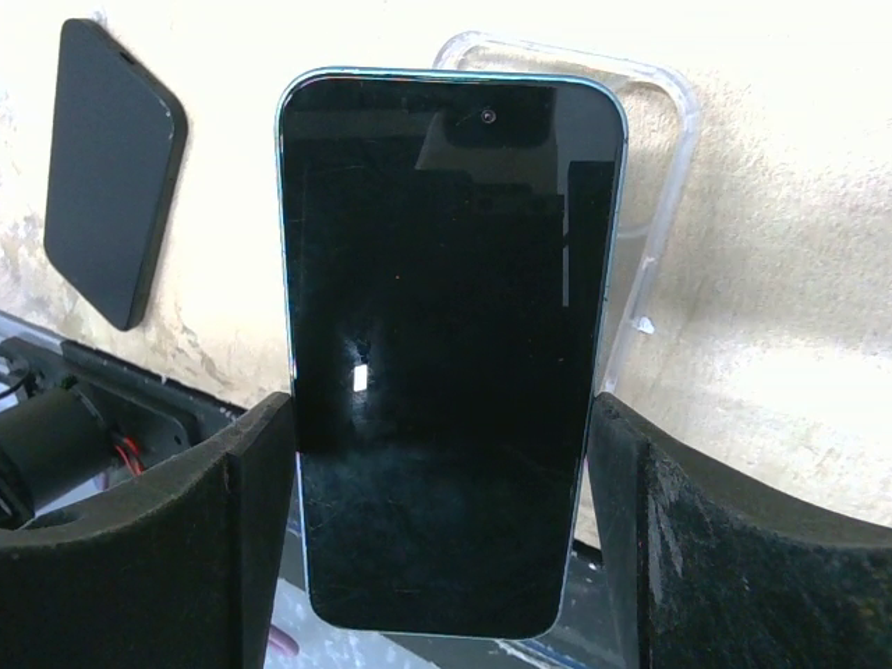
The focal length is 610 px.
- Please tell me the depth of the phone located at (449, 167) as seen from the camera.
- Depth: 120 millimeters.
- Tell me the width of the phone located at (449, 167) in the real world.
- My estimate is 68 millimeters.
